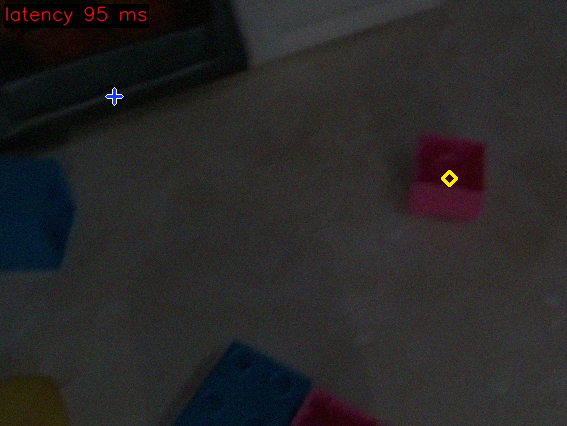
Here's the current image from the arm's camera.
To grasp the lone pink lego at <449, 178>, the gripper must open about 0.031 metres.
